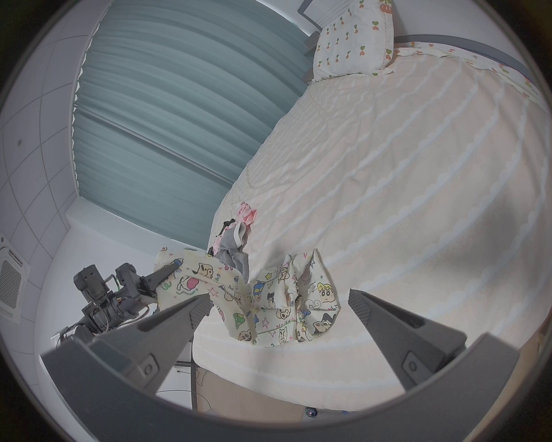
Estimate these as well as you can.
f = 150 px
Q: More than 300 centimetres between the camera and the spot at pixel [147, 163]?
A: No
Q: Camera-to-spot at pixel [332, 300] range?
A: The spot at pixel [332, 300] sits about 24.0 centimetres away.
Q: Please determine whether the spot at pixel [192, 270] is closer to the camera than the spot at pixel [241, 328].
A: Yes
